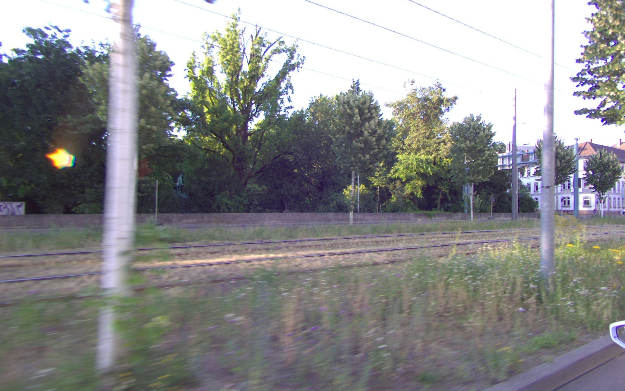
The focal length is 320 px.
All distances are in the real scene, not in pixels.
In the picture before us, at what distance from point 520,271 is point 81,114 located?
23.7m

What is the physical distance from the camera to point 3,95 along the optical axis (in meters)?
19.0

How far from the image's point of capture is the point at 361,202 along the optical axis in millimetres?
31582

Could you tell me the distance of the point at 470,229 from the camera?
51.6ft

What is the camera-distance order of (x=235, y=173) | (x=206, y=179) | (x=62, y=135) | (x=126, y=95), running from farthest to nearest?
(x=235, y=173) → (x=206, y=179) → (x=62, y=135) → (x=126, y=95)

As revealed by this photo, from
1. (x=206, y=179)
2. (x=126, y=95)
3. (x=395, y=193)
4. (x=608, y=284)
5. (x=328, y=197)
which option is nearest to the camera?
(x=126, y=95)

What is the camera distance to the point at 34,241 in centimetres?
884

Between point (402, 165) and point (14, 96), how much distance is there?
107 feet

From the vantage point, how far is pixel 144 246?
28.8 feet

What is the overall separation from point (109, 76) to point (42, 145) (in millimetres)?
23359

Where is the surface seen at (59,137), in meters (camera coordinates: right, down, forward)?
(-16.04, -3.62, 20.13)

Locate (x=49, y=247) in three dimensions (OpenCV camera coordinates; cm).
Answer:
(-701, 125, 846)

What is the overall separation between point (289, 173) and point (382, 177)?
33.9 ft

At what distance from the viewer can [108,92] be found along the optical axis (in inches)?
88.5

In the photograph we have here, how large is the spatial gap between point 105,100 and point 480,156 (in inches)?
880

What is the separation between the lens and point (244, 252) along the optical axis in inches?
315

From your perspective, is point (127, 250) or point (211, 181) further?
point (211, 181)

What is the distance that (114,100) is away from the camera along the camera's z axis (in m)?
2.21

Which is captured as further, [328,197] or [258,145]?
[328,197]

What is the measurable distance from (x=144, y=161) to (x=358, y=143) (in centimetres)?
1573

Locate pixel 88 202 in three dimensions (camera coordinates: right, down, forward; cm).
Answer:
(-1456, 28, 2057)

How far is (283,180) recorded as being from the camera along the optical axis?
94.7ft
